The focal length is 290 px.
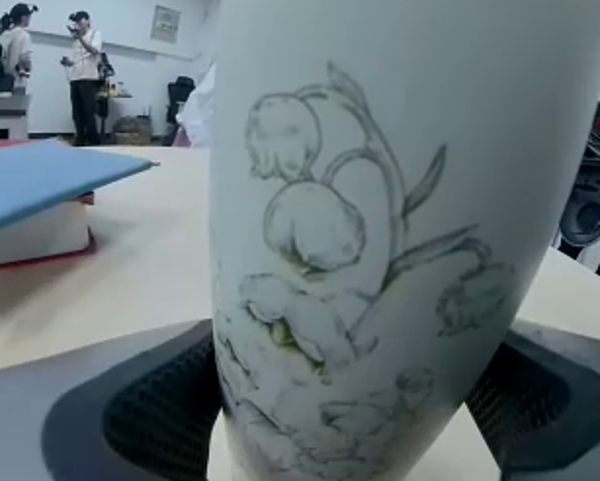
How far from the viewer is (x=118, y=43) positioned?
358.1 cm

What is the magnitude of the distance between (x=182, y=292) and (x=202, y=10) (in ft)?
19.455

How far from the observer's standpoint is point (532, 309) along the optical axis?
9.39 inches

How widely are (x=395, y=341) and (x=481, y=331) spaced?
0.92 inches

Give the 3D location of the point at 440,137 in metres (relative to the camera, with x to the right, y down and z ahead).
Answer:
(0.024, -0.017, 0.044)

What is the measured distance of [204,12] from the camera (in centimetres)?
424.6

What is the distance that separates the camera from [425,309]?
0.189 ft

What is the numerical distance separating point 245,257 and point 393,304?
0.033 metres

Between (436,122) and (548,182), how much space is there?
0.097 feet

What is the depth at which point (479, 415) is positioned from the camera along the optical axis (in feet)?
0.338

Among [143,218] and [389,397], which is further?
[143,218]

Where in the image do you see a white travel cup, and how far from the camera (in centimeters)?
(382, 210), 5.1 centimeters

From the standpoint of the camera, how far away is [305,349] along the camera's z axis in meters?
0.067

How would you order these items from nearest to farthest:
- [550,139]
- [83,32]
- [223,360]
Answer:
[550,139]
[223,360]
[83,32]

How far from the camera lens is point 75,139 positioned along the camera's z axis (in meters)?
3.848

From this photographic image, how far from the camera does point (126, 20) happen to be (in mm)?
3466

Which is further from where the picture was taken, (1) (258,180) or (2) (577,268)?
(2) (577,268)

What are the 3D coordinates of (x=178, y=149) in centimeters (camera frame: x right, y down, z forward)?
(-31.4, -22.1, 71.2)
